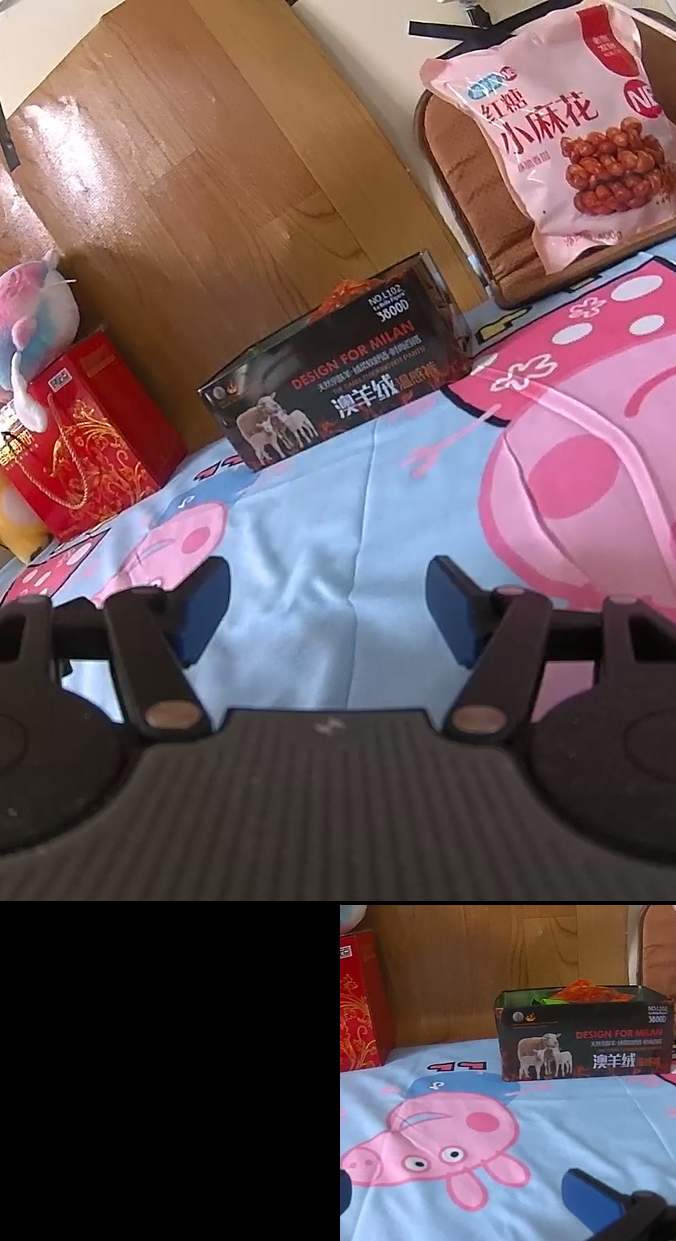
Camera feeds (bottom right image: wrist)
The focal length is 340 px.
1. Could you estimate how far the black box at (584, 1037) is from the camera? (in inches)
Approximately 13.6 inches.
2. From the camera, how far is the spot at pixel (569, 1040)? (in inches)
Approximately 13.7 inches.
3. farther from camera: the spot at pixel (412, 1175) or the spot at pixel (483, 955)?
The spot at pixel (483, 955).
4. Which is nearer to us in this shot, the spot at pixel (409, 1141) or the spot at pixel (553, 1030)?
The spot at pixel (409, 1141).
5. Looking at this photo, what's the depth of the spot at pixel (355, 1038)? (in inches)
Approximately 17.0 inches.
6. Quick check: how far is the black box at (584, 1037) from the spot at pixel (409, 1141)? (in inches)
Approximately 8.0 inches.
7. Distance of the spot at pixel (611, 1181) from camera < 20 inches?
Yes.
